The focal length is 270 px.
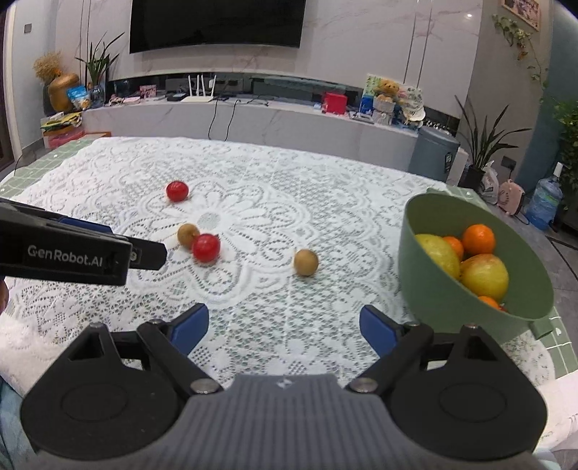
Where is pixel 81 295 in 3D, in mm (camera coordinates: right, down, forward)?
(-206, 53, 214)

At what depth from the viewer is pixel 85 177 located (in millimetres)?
407

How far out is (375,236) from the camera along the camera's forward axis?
347 millimetres

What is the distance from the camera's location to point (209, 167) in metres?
0.46

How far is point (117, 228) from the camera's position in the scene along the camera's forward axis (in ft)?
0.99

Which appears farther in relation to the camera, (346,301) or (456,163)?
(456,163)

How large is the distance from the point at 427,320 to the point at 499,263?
4.81 inches

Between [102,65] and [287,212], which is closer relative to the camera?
[287,212]

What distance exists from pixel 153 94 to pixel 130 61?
384mm

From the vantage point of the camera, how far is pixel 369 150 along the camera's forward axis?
1.53m

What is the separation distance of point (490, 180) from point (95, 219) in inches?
85.24

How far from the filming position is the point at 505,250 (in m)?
0.26

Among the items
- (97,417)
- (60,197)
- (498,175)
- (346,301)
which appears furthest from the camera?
(498,175)

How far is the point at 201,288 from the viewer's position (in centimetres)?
24.8

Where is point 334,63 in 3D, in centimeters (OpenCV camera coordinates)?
(31.7, -115.6, 144.3)

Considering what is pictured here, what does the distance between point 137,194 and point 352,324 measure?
0.35m

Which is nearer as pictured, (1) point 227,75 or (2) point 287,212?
(2) point 287,212

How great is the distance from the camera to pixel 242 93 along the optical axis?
1.66m

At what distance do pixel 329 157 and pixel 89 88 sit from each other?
2.25 metres

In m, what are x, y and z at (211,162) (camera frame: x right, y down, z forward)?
(-0.137, -0.152, 0.482)

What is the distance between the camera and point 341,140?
1517mm

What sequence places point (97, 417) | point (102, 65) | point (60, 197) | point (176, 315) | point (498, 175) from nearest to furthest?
point (97, 417), point (176, 315), point (60, 197), point (102, 65), point (498, 175)

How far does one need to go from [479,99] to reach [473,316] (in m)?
2.04
